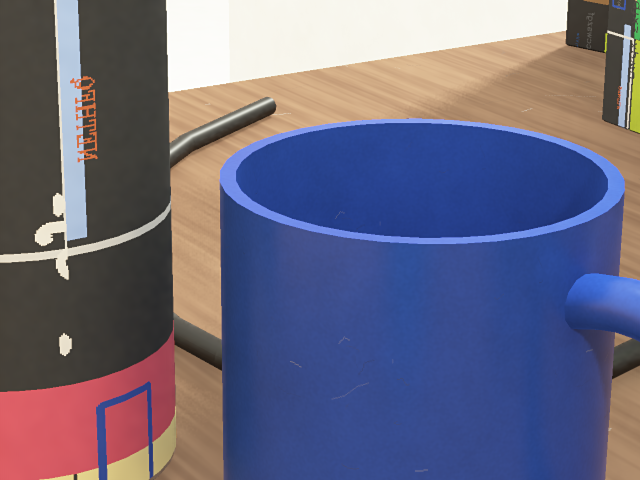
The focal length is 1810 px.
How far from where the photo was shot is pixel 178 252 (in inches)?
20.52

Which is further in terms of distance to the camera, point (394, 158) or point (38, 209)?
point (394, 158)

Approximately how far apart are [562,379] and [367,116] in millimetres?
343

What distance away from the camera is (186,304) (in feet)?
1.59

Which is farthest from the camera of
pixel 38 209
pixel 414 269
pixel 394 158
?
pixel 394 158

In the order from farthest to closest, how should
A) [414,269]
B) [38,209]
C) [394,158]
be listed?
1. [394,158]
2. [38,209]
3. [414,269]

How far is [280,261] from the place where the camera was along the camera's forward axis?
0.31 metres

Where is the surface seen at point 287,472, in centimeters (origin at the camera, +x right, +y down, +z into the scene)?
(-0.6, 4.2, 32.7)

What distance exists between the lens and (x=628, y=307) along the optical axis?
306mm

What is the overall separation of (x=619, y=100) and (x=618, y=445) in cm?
25.7

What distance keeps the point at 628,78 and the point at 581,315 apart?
33.5cm

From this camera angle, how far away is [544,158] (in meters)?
0.36

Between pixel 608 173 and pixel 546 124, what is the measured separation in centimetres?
31.1

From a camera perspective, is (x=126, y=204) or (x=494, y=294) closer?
(x=494, y=294)

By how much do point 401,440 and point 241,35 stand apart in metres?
1.89

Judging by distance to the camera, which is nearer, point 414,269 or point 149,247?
point 414,269

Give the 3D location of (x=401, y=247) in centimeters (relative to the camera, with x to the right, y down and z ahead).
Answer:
(1.4, 0.1, 30.3)

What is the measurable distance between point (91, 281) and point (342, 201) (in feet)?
0.18

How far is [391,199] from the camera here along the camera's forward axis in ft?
1.23

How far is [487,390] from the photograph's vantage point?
1.027 ft

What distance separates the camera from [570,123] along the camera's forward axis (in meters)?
0.65

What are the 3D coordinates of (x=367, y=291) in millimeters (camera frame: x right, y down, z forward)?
(8, 9, 307)

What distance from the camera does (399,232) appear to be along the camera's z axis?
378mm
